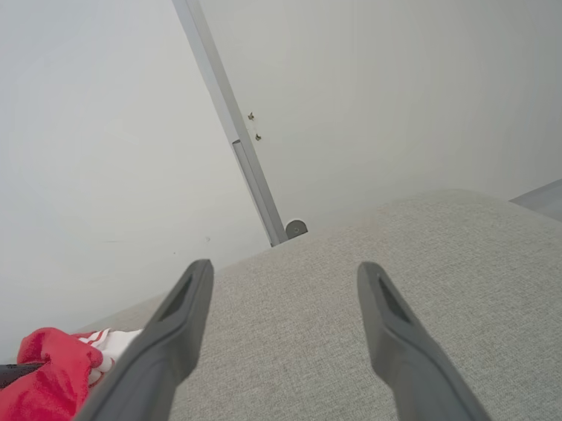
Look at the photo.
I'm trying to tell which is farther from the camera, pixel [333, 288] or pixel [97, 41]. Answer: That would be pixel [97, 41].
Pixel [282, 396] is how far from the camera? Answer: Maybe 248 millimetres.
Check which of pixel [543, 23] and pixel [463, 347] is farther from the camera. Answer: Pixel [543, 23] is further away.
Give an estimate of the distance between pixel [543, 23] and pixel [230, 391]. Answer: Straight line: 810 millimetres.
